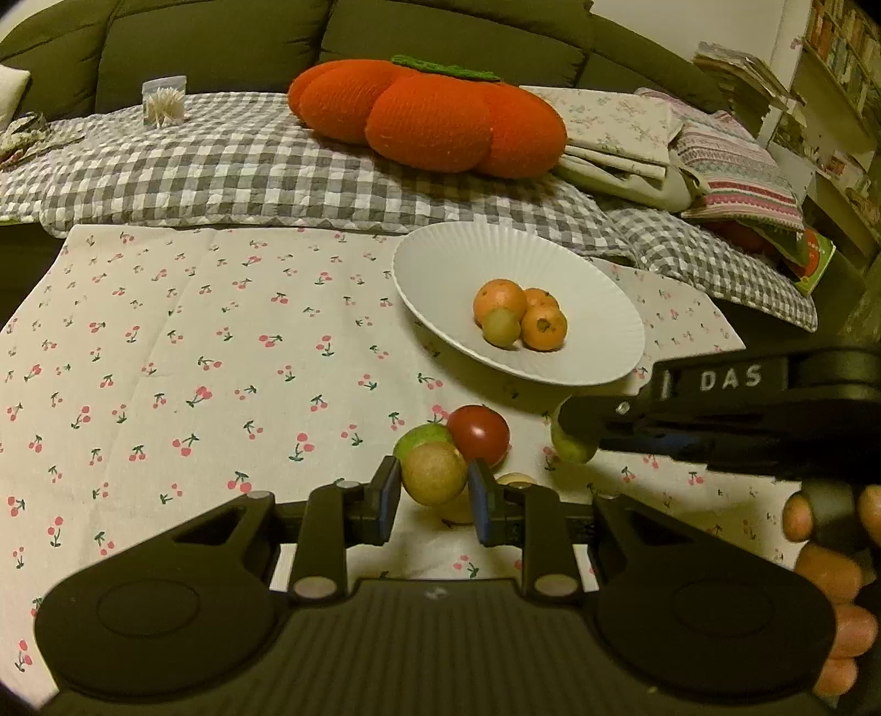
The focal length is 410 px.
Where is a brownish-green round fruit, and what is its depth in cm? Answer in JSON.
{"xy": [500, 324], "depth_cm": 27.3}
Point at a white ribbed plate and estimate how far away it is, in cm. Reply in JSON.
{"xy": [441, 264], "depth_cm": 33.8}
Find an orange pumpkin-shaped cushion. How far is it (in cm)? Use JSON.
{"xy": [423, 120], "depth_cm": 34.4}
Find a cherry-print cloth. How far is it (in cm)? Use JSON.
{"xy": [175, 374], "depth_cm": 22.9}
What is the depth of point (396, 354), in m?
0.282
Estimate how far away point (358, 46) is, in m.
0.659
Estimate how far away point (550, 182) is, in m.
0.507
